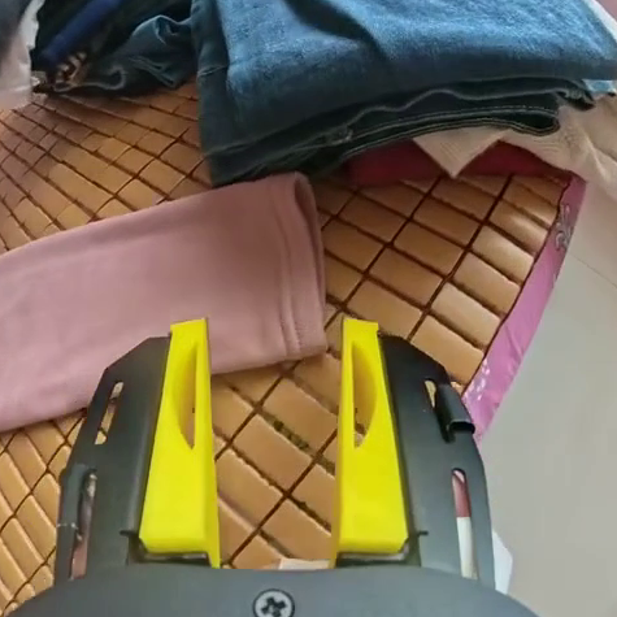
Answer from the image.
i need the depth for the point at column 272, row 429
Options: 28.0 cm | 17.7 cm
17.7 cm
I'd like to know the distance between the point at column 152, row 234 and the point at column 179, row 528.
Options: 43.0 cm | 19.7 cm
19.7 cm
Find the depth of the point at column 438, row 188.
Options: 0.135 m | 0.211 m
0.211 m
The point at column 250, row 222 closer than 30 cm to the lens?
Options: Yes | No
Yes
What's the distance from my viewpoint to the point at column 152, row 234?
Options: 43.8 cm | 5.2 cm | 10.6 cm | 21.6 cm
21.6 cm
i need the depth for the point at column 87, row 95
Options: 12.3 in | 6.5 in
12.3 in
